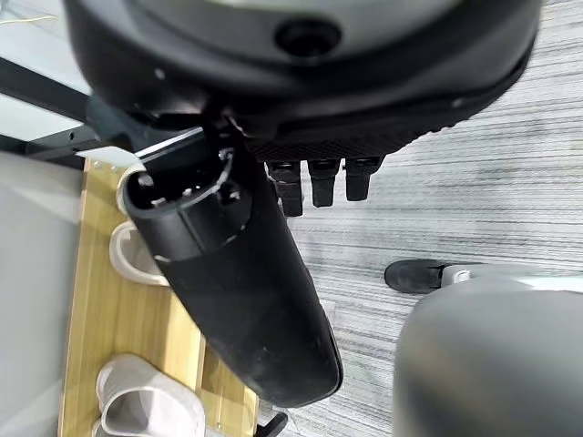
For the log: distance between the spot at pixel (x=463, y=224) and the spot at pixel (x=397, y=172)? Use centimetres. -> 17.2 cm
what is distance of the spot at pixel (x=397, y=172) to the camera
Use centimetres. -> 62.4 cm
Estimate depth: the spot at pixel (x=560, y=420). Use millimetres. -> 82 mm
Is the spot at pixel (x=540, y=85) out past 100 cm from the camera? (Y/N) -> N
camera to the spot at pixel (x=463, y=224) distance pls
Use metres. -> 0.558 m
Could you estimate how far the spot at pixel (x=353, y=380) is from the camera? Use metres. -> 0.602 m
